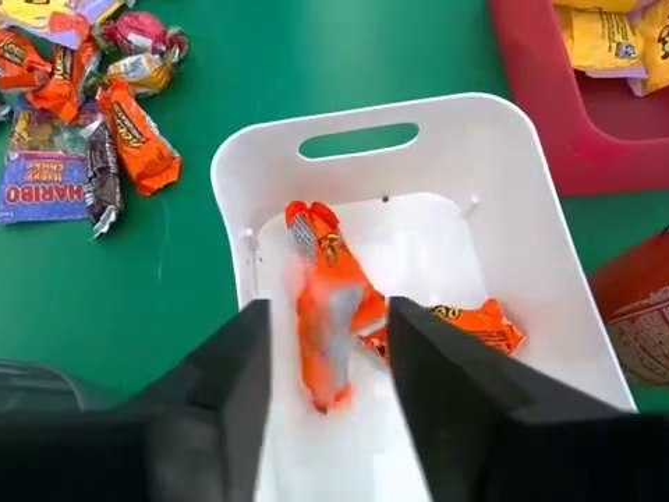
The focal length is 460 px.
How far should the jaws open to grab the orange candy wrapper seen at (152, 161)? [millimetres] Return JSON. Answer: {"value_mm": 27}
